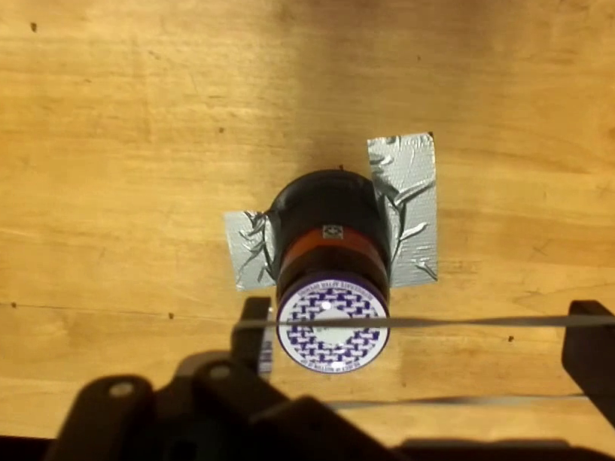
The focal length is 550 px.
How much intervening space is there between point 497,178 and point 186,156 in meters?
0.24

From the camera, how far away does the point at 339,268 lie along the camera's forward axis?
305mm

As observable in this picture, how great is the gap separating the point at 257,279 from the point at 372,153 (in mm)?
142

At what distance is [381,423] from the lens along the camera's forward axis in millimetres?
519

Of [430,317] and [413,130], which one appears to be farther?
[430,317]

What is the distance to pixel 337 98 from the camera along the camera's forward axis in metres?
0.40

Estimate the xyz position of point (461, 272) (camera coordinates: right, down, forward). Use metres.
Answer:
(0.127, 0.035, 0.451)

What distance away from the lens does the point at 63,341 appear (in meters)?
0.49

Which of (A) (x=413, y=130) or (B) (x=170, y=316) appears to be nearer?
(A) (x=413, y=130)

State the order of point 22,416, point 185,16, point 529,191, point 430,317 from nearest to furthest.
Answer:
1. point 185,16
2. point 529,191
3. point 430,317
4. point 22,416

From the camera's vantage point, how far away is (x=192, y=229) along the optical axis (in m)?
0.45

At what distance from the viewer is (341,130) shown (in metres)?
0.41

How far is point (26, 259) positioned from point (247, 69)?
246mm

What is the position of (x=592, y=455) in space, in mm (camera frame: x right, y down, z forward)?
(48, 38, 92)

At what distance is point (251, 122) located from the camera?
40.6cm

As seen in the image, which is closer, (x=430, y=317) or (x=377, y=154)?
(x=377, y=154)

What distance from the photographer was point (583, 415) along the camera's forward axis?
1.642 ft

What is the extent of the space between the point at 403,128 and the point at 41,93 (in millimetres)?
264

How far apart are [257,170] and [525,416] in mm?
333

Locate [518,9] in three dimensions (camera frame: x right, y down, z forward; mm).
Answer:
(140, -147, 366)

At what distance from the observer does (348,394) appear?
1.667ft

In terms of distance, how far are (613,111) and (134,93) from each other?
1.123 ft

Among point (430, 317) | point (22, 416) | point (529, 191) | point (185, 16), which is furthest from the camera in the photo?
point (22, 416)
